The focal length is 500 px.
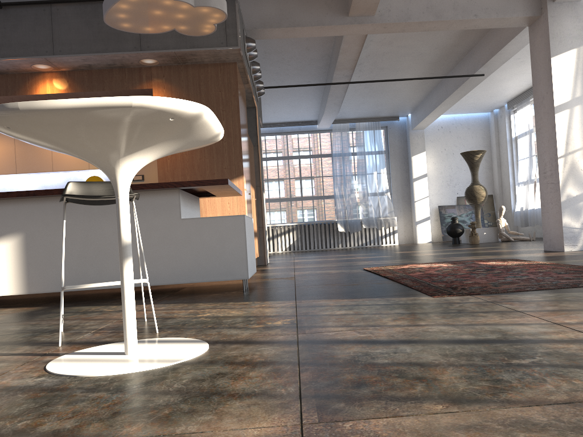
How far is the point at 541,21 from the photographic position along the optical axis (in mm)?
7195

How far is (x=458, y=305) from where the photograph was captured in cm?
282

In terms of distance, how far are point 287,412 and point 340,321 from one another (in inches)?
51.1

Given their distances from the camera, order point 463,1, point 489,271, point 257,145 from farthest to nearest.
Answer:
1. point 257,145
2. point 463,1
3. point 489,271

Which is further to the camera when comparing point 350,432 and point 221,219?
point 221,219

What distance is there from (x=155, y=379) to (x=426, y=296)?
203 centimetres

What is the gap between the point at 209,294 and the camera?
14.1 feet

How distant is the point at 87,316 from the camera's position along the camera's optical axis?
336 cm

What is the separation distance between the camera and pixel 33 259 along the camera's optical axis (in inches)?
166

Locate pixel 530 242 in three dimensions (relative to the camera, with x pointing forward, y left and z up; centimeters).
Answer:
(1073, -463, -28)

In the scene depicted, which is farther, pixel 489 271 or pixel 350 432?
pixel 489 271

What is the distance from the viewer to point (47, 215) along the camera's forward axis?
4236mm

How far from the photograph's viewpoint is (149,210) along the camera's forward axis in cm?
427

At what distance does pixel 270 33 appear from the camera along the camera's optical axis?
7.19m

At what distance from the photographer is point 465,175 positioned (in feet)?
52.4

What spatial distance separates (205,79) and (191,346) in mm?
4963

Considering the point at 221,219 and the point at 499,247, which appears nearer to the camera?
the point at 221,219

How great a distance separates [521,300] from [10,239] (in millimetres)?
3970

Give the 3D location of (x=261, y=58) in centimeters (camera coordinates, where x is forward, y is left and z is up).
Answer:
(987, 102, 334)

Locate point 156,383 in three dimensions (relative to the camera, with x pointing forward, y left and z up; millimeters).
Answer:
(1613, 499, -494)

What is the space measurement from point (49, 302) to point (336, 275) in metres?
2.78

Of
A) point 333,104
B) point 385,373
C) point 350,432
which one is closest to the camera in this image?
point 350,432

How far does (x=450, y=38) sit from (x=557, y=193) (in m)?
4.00
